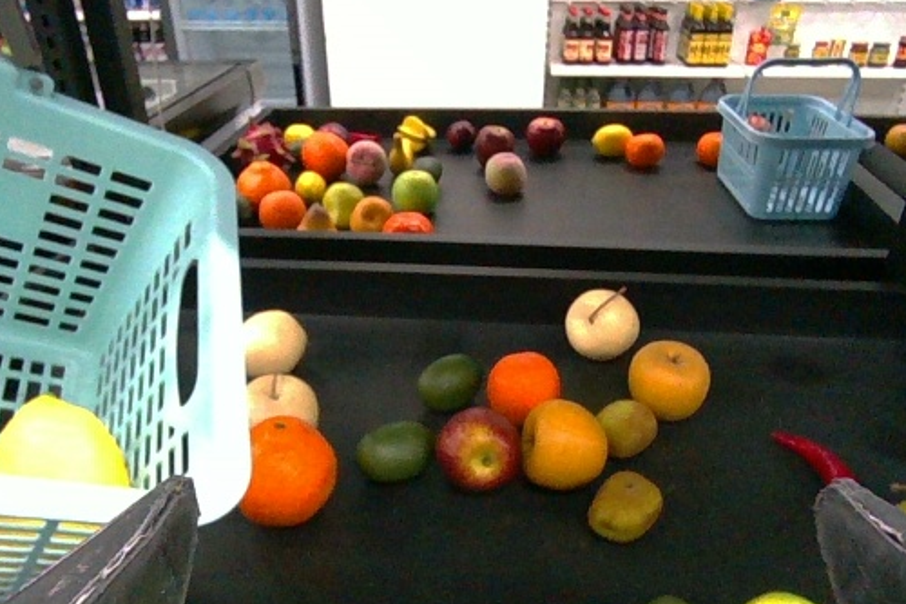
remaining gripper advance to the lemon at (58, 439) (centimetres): 26
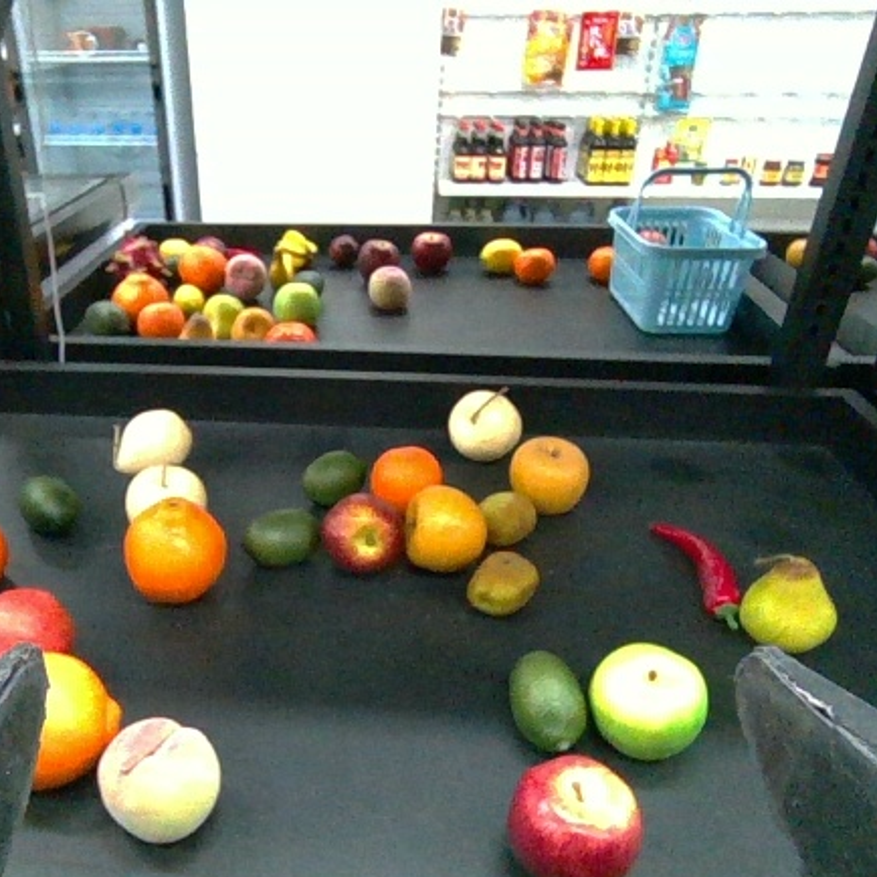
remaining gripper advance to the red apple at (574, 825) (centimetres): 24
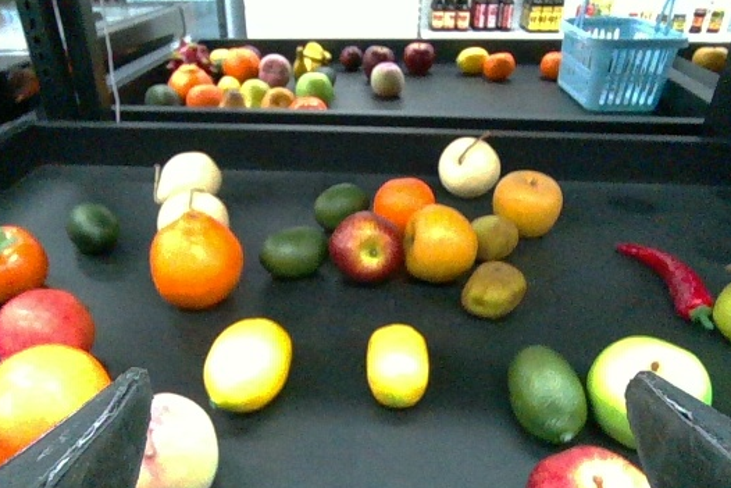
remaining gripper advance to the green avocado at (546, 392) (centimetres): 26
